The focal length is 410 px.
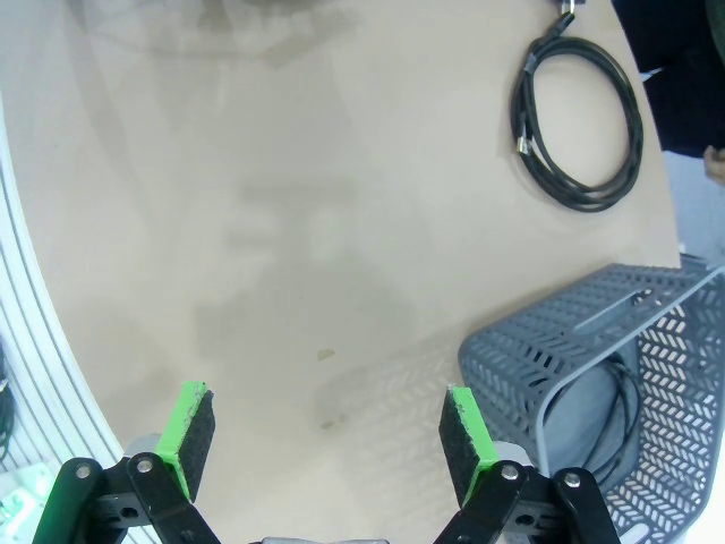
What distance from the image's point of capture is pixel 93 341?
263 mm

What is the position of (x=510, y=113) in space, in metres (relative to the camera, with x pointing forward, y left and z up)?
(0.306, -0.121, 0.138)

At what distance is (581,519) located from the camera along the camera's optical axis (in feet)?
0.225

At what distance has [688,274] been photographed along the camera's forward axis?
0.246 metres

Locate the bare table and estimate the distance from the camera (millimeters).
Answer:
(284, 227), 283 millimeters

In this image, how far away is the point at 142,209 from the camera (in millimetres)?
259

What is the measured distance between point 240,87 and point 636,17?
719 millimetres

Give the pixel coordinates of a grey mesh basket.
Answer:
[510,375]

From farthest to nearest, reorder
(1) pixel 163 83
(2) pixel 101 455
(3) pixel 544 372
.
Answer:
1. (2) pixel 101 455
2. (1) pixel 163 83
3. (3) pixel 544 372

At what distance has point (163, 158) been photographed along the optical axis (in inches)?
10.14

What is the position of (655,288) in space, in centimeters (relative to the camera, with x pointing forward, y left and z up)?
(25.6, -22.0, -0.5)

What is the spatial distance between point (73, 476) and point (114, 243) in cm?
22.9

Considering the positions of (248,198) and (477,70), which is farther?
(477,70)

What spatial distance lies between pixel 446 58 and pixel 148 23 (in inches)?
9.23

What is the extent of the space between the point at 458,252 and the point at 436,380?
0.343ft

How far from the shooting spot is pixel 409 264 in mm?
306

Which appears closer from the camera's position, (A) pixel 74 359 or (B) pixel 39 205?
(B) pixel 39 205

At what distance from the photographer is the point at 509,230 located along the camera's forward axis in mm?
320

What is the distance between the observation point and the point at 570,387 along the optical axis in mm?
353
